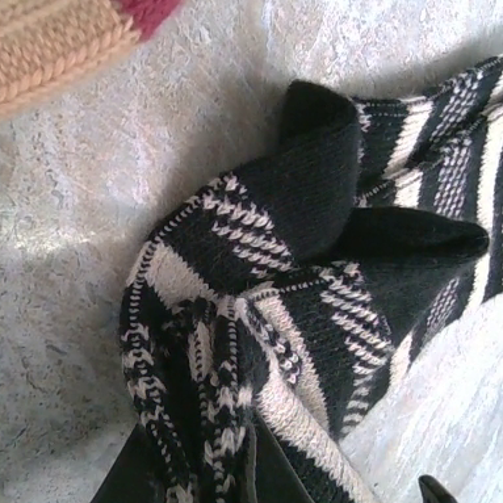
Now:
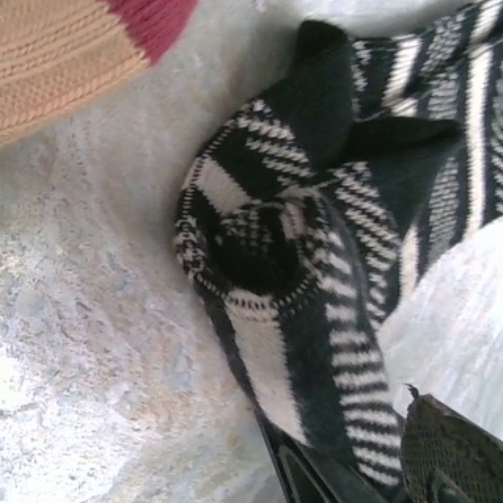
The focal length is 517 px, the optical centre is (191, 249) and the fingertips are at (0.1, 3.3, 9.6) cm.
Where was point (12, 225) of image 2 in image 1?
out of view
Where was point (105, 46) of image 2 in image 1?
[75, 10]
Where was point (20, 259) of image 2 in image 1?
out of view
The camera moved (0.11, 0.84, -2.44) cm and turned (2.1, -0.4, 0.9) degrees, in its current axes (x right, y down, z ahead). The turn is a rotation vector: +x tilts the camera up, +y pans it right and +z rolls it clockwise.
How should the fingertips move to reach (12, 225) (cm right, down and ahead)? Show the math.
Match in image 1: out of view, so can't triangulate
Depth ≈ 9.7 cm
Right of the camera = (x - centre x) × depth / focal length = (12 - 191) × 9.7 / 517 = -3.4 cm
Down from the camera = (y - centre y) × depth / focal length = (225 - 249) × 9.7 / 517 = -0.5 cm
From the fingertips = (right, down, depth) - fingertips = (-3.4, -0.5, 9.7) - (0.1, 3.3, 9.6) = (-3.5, -3.8, 0.1) cm
If I closed now, would that point be between the fingertips? no
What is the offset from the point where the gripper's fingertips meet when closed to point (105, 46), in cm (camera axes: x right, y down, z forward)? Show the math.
Match in image 1: (75, 10)
Lens distortion: small
Without the rotation = (75, 10) rotated by (-2.1, 0.4, -0.9) degrees = (77, 35)
Shift in x = 77 - 105 = -28 px
Pixels from centre = 77 - 191 = -114 px
Depth = (focal length × move right - pixels from centre × move ahead) / shift = (517 × 0.11 - (-114) × (-2.44)) / (-28) = (56.87 - 278.16) / (-28) = -221.29 / (-28) = 7.9 cm
Right of the camera = (x - centre x) × depth / focal length = (105 - 191) × 7.9 / 517 = -1.3 cm
Down from the camera = (y - centre y) × depth / focal length = (46 - 249) × 7.9 / 517 = -3.1 cm
From the fingertips = (right, down, depth) - fingertips = (-1.3, -3.1, 7.9) - (0.1, 3.3, 9.6) = (-1.4, -6.4, -1.7) cm
If I closed now, would that point be between the fingertips? no
